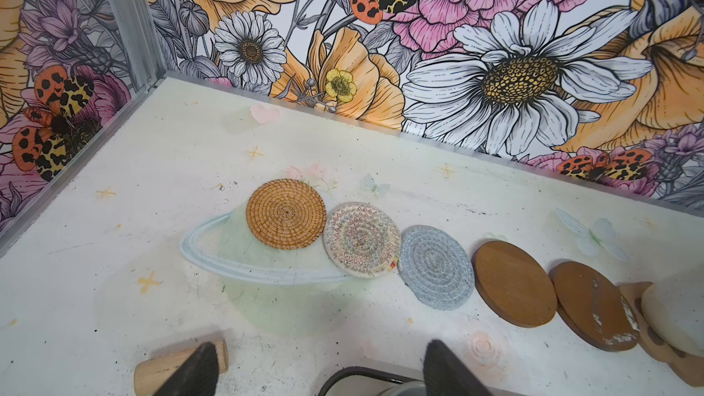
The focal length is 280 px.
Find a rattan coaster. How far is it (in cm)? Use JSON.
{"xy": [285, 213], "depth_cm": 37.7}
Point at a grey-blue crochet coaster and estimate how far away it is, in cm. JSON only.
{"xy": [437, 267], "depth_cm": 36.6}
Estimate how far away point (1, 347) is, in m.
0.25
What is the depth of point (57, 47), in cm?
37.0
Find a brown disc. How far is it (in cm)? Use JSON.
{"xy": [514, 282], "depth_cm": 36.8}
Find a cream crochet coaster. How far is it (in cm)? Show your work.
Position in the image: (361, 240)
Edge pixels: (322, 233), (399, 246)
Size in pixels = √((399 − 322)² + (246 − 233)²) = 78 px
True size ≈ 10.4 cm
Distance from the camera = focal length × true size ÷ size in pixels = 280 × 10.4 ÷ 78 = 37.3 cm
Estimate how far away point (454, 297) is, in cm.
34.6
